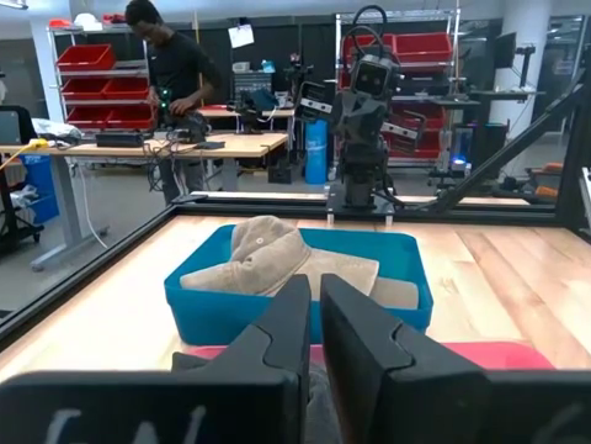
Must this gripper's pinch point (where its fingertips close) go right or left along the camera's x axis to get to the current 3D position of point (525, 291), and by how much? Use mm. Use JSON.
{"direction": "right", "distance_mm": 284}

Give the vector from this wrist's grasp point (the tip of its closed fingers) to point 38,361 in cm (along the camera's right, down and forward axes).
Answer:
(-26.0, 11.9, 27.0)

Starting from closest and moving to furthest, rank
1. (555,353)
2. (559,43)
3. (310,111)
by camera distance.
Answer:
1. (555,353)
2. (310,111)
3. (559,43)

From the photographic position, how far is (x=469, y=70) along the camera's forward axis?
4.536 meters

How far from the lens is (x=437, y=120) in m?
4.678

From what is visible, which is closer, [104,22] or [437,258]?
[437,258]

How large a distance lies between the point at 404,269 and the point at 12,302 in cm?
270.2

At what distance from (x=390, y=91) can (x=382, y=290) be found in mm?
306

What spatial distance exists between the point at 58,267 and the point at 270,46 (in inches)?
134.52

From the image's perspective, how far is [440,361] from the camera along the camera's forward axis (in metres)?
0.062

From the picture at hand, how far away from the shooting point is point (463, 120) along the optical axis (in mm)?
4601

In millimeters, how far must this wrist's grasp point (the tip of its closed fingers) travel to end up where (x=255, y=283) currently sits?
280

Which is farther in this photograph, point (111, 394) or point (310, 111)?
point (310, 111)

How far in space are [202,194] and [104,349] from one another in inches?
21.45

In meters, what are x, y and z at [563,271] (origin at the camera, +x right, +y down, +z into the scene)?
(0.372, 0.070, 0.566)

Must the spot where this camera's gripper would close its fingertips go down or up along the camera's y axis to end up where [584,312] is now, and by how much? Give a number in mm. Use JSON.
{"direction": "down", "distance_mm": 84}

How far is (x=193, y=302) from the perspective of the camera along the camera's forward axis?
37.9cm

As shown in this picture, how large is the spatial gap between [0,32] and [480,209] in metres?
5.450

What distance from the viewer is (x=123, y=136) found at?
2195 mm

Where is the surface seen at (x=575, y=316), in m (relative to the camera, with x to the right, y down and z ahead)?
(0.315, 0.106, 0.457)

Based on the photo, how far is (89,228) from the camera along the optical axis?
319.6 cm

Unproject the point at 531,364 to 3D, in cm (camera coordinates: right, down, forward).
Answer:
(21.5, 13.0, 36.9)

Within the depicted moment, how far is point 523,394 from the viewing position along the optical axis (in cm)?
3.5

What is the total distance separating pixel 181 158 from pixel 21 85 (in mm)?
3783

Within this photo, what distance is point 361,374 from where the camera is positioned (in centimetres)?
7.2

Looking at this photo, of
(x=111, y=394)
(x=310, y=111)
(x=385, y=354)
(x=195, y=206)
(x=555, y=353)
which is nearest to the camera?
(x=111, y=394)

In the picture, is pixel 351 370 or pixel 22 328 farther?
pixel 22 328
